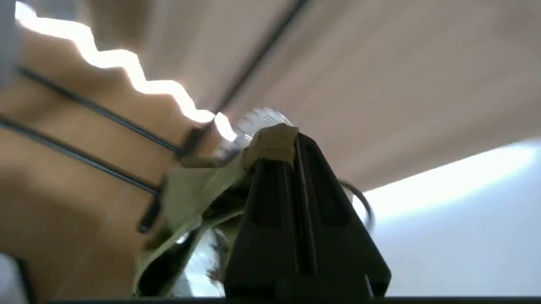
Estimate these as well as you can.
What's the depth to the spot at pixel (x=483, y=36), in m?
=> 0.55
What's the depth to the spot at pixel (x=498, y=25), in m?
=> 0.52
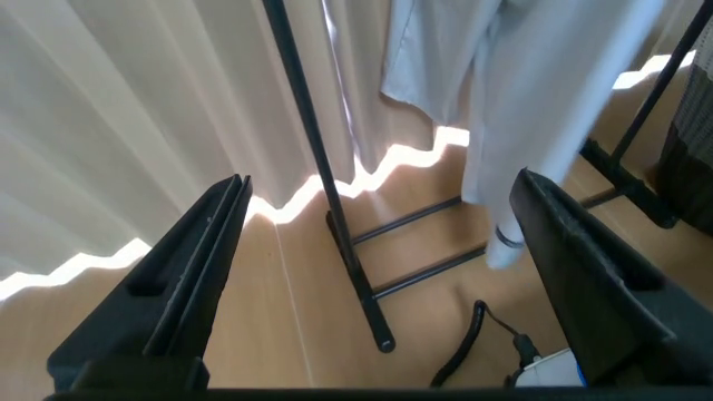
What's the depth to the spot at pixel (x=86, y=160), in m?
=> 0.68
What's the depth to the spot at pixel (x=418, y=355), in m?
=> 0.73
